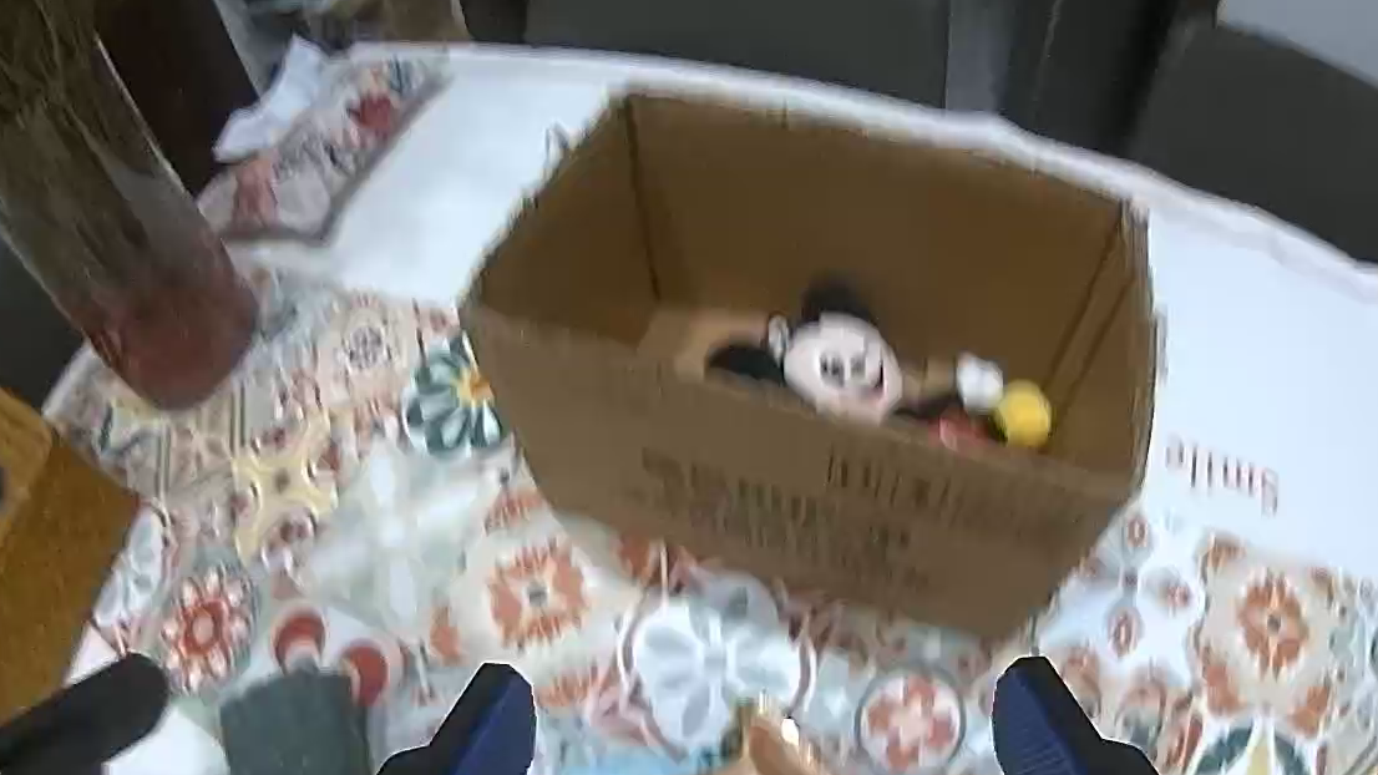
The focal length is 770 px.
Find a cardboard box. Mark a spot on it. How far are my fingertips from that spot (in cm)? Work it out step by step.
Where the fingertips would meet: at (766, 680), depth ≈ 12.9 cm
Cardboard box: at (683, 214), depth ≈ 36.5 cm
Ahead = object depth - fingertip depth = 36.5 - 12.9 = 23.6 cm
Right of the fingertips ≈ -3.9 cm
Down from the fingertips ≈ -16.2 cm
Straight-line distance = √(ahead² + right² + down²) = √(23.6² + (-3.9)² + (-16.2)²) = 28.9 cm
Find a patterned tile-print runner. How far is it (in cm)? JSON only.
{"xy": [350, 512], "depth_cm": 37.8}
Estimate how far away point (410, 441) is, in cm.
39.8
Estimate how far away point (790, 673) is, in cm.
33.5
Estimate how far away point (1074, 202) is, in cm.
28.4
